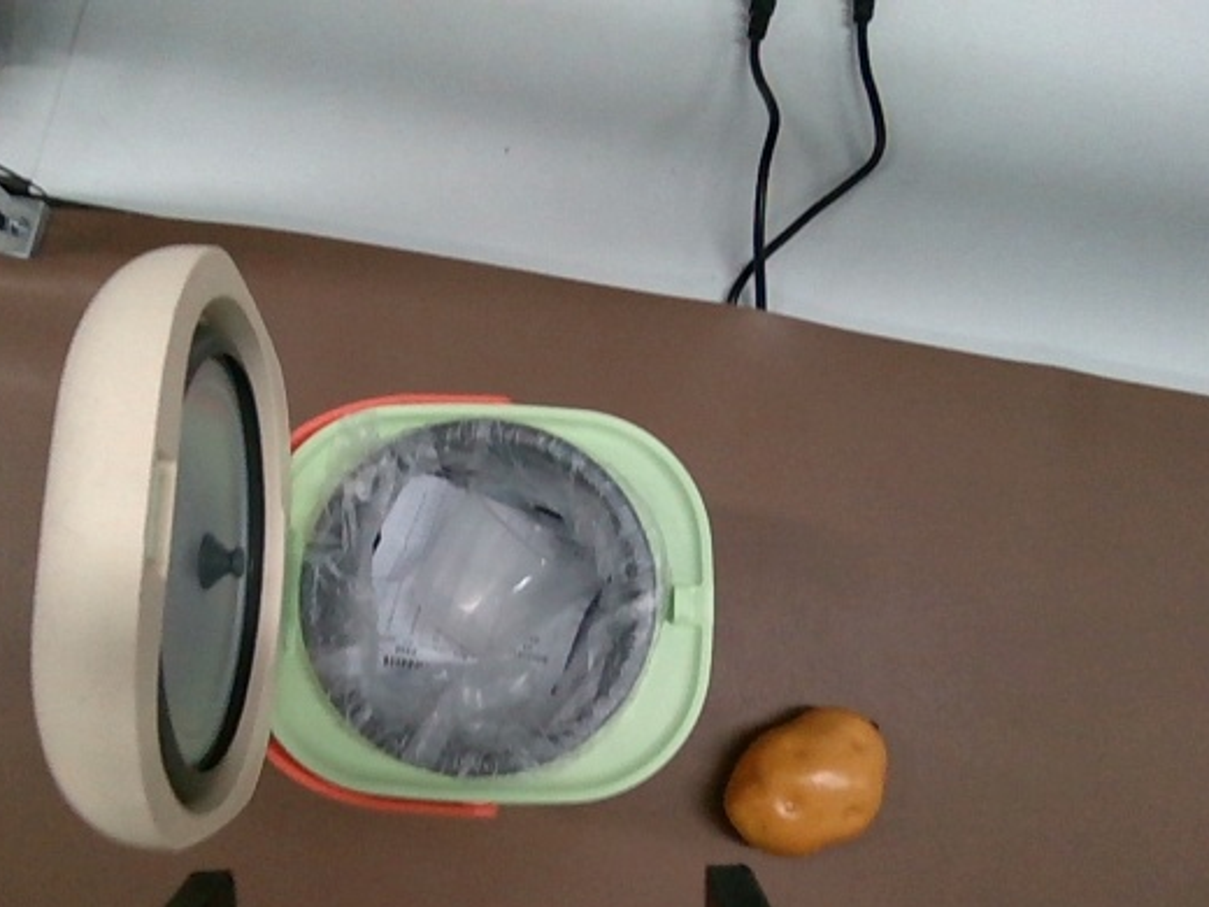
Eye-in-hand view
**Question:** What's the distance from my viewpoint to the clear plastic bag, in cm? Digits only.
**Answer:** 34.8

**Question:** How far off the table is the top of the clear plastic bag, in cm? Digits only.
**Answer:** 18.8

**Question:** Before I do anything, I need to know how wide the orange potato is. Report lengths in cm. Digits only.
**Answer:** 8.9

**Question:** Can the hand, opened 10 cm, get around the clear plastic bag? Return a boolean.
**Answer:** False

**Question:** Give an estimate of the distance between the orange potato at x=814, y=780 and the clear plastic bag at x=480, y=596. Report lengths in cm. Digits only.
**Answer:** 22.4

